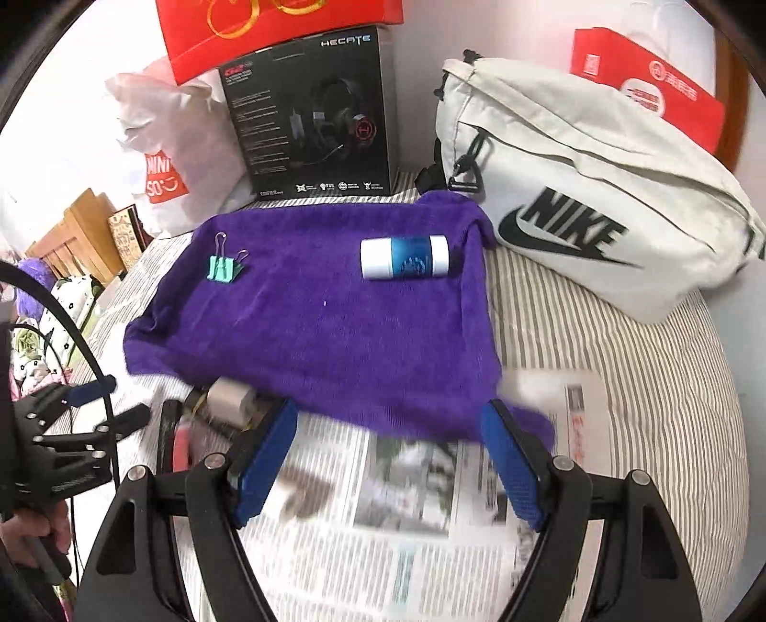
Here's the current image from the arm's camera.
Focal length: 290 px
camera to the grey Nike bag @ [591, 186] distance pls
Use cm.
The grey Nike bag @ [591, 186] sits about 18.4 centimeters away.

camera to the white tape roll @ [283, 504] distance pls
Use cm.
The white tape roll @ [283, 504] sits about 16.3 centimeters away.

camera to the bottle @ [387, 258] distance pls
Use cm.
The bottle @ [387, 258] sits about 24.5 centimeters away.

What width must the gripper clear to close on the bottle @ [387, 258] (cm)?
3.5 centimeters

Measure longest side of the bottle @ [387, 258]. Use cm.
It's 7.5 centimeters long.

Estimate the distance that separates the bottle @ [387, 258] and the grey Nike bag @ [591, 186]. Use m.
My estimate is 0.192 meters.

